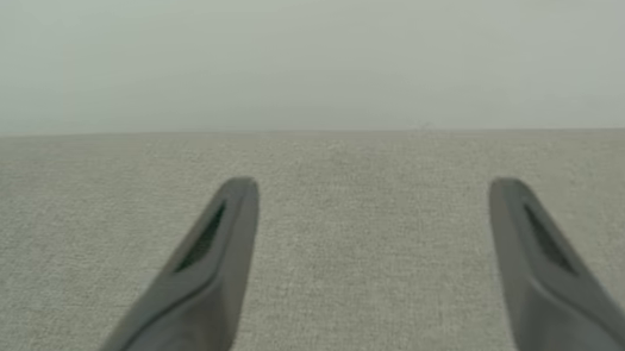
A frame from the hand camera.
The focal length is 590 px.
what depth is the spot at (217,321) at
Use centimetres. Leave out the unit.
8.5
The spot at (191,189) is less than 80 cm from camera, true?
Yes.
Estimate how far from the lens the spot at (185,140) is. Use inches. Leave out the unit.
21.3
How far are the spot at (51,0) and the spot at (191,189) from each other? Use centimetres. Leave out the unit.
38.9
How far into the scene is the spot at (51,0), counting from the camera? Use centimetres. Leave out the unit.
69.8
